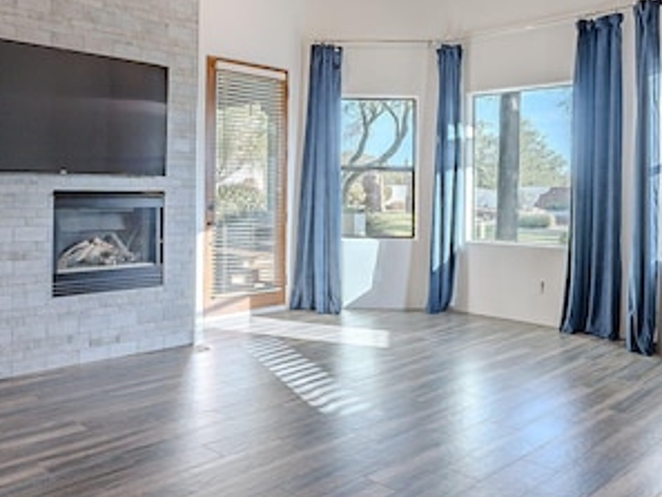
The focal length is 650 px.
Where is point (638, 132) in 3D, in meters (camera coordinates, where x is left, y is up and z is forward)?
(-2.44, 0.92, 4.80)

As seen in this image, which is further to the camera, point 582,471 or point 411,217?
point 411,217

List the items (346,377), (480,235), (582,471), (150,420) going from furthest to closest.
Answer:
(480,235) → (346,377) → (150,420) → (582,471)

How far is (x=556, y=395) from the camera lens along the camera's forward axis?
3.91 metres

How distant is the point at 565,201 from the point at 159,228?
345cm

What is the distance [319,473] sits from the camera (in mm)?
2968

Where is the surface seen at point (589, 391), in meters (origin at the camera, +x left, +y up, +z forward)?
(-1.63, -0.89, 3.98)

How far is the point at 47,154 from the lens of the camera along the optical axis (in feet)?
14.8

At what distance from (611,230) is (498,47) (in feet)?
6.83

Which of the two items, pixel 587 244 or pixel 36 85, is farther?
pixel 587 244

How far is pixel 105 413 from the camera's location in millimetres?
3829

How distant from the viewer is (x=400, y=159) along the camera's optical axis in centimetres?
655

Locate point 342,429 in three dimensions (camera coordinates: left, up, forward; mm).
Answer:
(-82, -918, 3472)

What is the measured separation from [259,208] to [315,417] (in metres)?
3.10

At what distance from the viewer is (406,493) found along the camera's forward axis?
9.03 ft

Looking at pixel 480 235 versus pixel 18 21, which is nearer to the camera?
pixel 18 21

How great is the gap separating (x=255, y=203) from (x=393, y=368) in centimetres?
250

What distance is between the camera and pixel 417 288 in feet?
21.6

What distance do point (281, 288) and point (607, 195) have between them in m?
3.26

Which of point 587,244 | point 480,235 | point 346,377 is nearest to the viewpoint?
point 346,377

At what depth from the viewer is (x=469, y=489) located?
2.76 metres

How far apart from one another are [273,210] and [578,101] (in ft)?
10.1

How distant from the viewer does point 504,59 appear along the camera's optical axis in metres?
5.86
